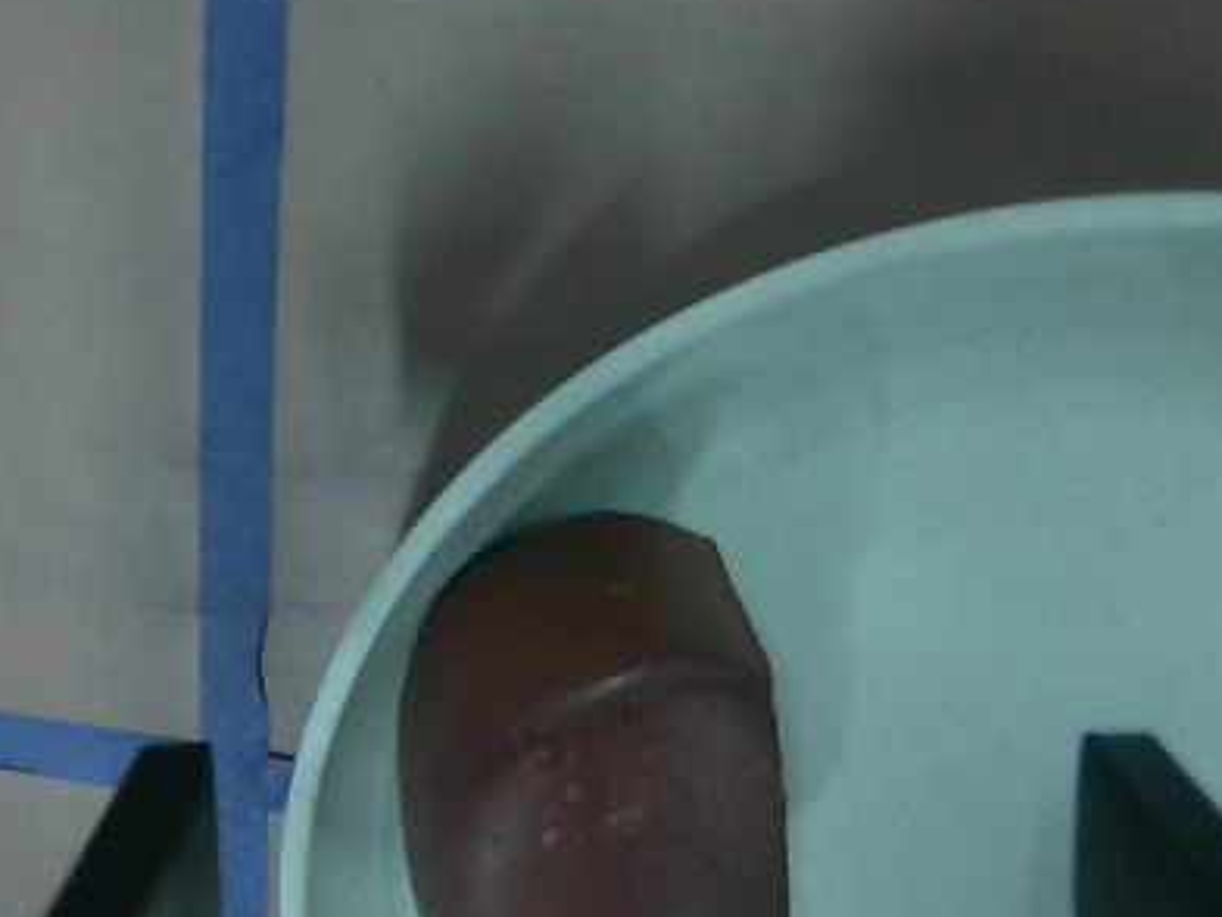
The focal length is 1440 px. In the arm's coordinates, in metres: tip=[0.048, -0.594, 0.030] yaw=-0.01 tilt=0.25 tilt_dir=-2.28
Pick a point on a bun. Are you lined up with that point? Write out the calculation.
Bun: pixel (596, 740)
Where the gripper would land: (637, 775)
Gap right in the picture ≈ -0.003 m
Gap up in the picture ≈ 0.012 m
Picture right, in the arm's axes = (cos(yaw), sin(yaw)) = (cos(-0.01), sin(-0.01)) = (1.000, -0.010)
Picture up, in the arm's axes = (-sin(yaw), cos(yaw)) = (0.010, 1.000)
Move = gap right * picture right + gap up * picture up = -0.003 * (1.000, -0.010) + 0.012 * (0.010, 1.000) = (-0.003, 0.012) m
Target = tip + move = (0.048, -0.594) + (-0.003, 0.012) = (0.045, -0.582) m
Distance to move = sqrt((-0.003)^2 + 0.012^2) = 0.012 m
Lined up (within 0.02 m)? 0.012 < 0.02, so yes
